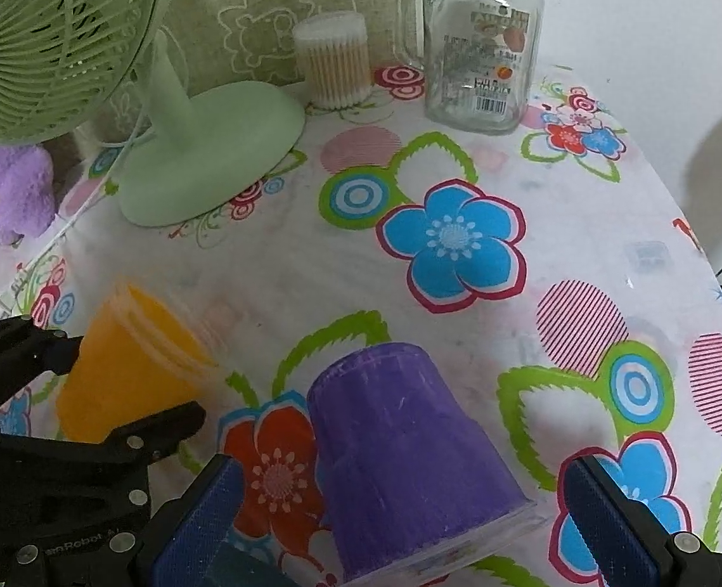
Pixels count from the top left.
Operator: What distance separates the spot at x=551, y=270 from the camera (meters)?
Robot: 0.197
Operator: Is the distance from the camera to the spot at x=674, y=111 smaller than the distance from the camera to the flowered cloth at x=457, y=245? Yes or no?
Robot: no
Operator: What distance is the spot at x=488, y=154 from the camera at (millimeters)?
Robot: 253
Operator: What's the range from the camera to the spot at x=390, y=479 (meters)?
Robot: 0.100
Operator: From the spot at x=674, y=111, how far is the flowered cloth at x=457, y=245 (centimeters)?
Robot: 45.6
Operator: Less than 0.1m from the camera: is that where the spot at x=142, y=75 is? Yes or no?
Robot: no
